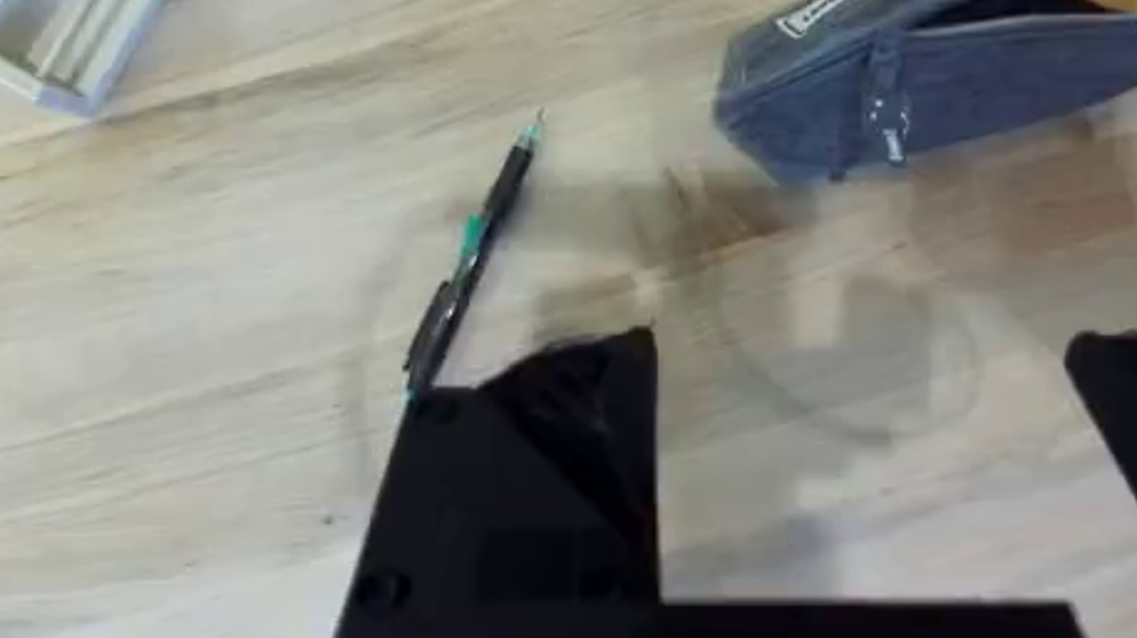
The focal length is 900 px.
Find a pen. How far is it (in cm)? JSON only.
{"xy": [450, 301], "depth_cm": 42.8}
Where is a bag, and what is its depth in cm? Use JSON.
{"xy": [957, 48], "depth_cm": 35.8}
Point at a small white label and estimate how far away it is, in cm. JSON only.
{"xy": [798, 23], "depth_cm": 40.2}
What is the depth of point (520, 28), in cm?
43.9
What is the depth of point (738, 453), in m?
0.45
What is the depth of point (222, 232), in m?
0.43
